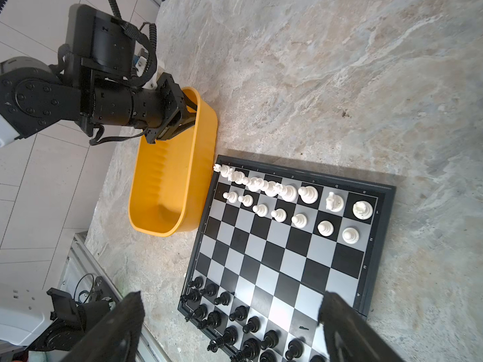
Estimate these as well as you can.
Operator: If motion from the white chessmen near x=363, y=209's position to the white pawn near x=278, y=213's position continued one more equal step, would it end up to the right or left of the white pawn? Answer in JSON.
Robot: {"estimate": "left"}
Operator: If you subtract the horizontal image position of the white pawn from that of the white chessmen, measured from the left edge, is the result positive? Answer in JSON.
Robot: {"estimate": "yes"}
